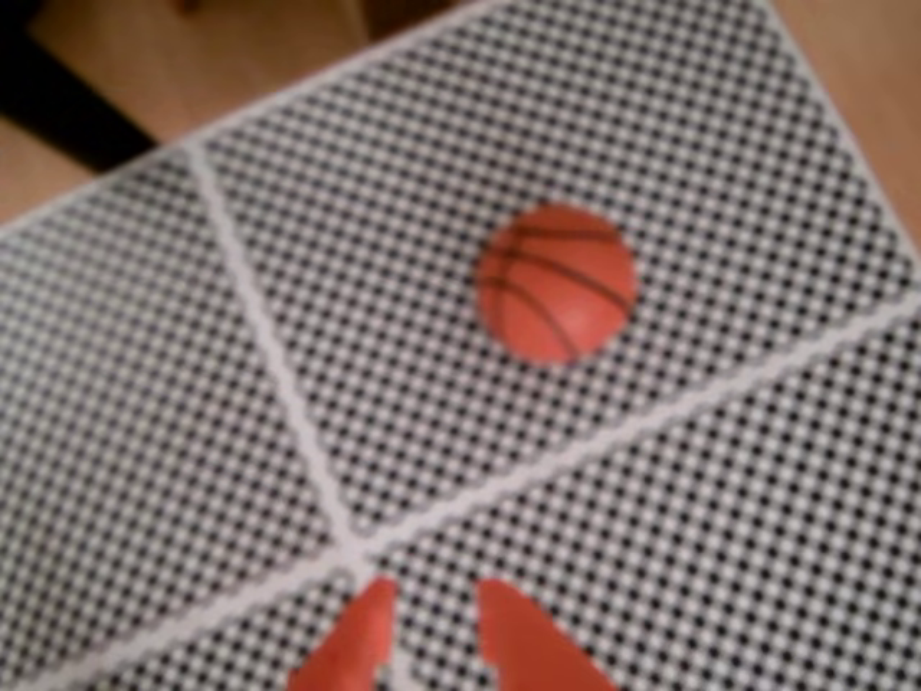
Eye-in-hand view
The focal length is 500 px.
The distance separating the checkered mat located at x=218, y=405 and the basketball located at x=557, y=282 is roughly 6.1 in.
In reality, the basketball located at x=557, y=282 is 2.2 in wide.
